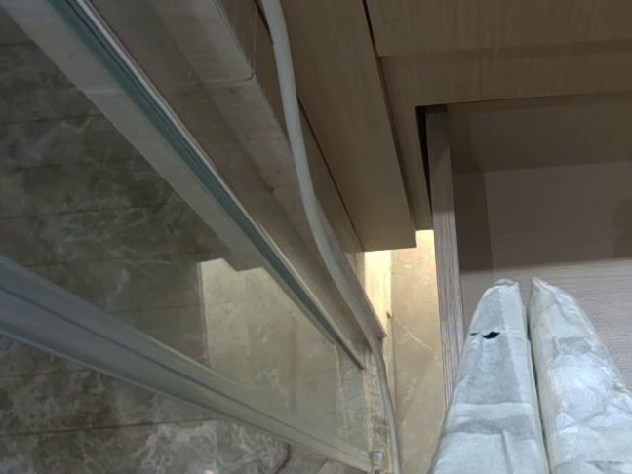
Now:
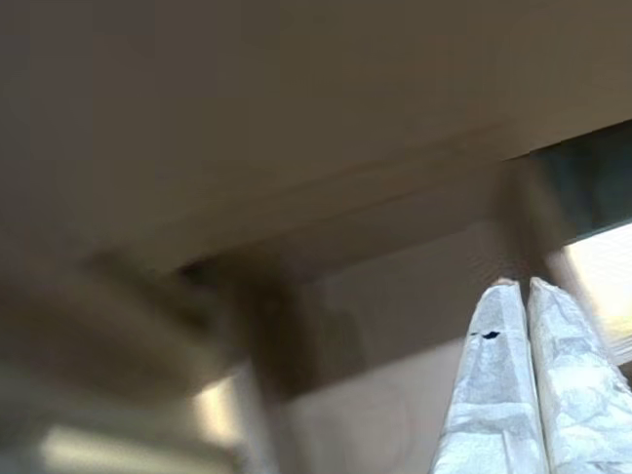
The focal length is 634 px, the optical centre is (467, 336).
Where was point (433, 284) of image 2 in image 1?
[614, 203]
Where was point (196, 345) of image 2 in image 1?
[394, 196]
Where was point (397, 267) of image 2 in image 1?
[583, 179]
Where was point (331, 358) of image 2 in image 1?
[503, 246]
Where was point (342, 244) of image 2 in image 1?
[548, 139]
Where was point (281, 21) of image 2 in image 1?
out of view
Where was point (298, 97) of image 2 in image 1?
out of view
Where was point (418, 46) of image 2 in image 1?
out of view
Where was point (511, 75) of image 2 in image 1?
out of view
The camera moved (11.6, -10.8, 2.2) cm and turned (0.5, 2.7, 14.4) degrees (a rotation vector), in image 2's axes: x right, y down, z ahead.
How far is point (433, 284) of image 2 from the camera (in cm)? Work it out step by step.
Same point in image 1: (614, 203)
Lens distortion: small
Without the rotation = (614, 203) rotated by (-0.5, -2.7, -14.4) degrees = (546, 181)
Parallax in x = 546 − 433 = 113 px
Pixels from centre = 546 − 467 = 79 px
Depth = (focal length × move right − pixels from centre × move ahead) ÷ parallax = (634 × 11.6 − 79 × 2.2) ÷ 113 = (7354.4 − 173.8) ÷ 113 = 7180.6 ÷ 113 = 63.5 cm
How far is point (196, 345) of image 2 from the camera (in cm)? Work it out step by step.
Same point in image 1: (394, 196)
Lens distortion: small
Without the rotation = (394, 196) rotated by (-0.5, -2.7, -14.4) degrees = (332, 227)
Parallax in x = 332 − 196 = 136 px
Pixels from centre = 332 − 467 = -135 px
Depth = (focal length × move right − pixels from centre × move ahead) ÷ parallax = (634 × 11.6 − (-135) × 2.2) ÷ 136 = (7354.4 − (-297)) ÷ 136 = 7651.4 ÷ 136 = 56.3 cm
